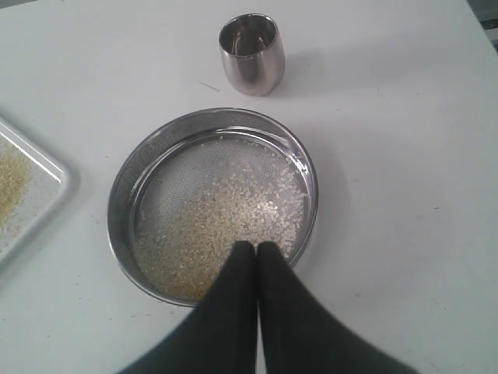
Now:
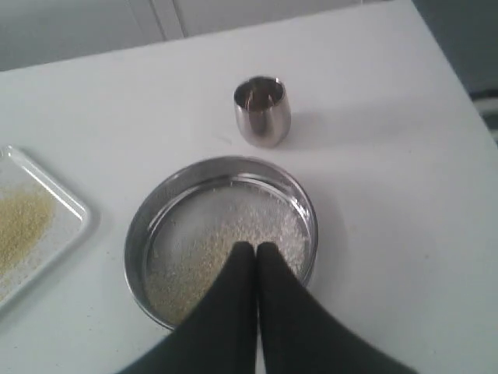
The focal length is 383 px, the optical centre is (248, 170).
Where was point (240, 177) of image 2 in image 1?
[231, 129]
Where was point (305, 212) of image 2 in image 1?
[303, 166]
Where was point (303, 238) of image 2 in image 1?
[302, 194]
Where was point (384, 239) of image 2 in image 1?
[387, 192]
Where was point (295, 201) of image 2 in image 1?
[292, 154]
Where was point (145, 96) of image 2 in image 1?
[120, 39]
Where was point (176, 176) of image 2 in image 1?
[158, 133]
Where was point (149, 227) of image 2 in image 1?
[133, 188]
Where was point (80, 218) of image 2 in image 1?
[58, 180]
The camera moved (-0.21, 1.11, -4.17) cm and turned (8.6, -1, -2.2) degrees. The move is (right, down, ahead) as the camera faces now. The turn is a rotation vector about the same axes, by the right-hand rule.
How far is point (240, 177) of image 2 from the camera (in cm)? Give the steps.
Match in image 1: (231, 129)
Lens distortion: small
Without the rotation = (231, 129) rotated by (-8.6, 1, 2.2) degrees = (238, 186)
Disparity in y = 186 − 177 = 9 px, too small to triangulate
Depth by eye ≈ 49.5 cm
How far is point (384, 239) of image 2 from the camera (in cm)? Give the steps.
Match in image 1: (387, 192)
Lens distortion: small
Without the rotation = (387, 192) rotated by (-8.6, 1, 2.2) degrees = (396, 257)
Disparity in y = 257 − 239 = 18 px
Pixels from centre = 257 − 170 = 87 px
Depth = (focal length × move down − pixels from centre × move ahead) / disparity = (383 × 1.11 − 87 × (-4.17)) / 18 = (425.13 − (-362.79)) / 18 = 787.92 / 18 = 43.8 cm
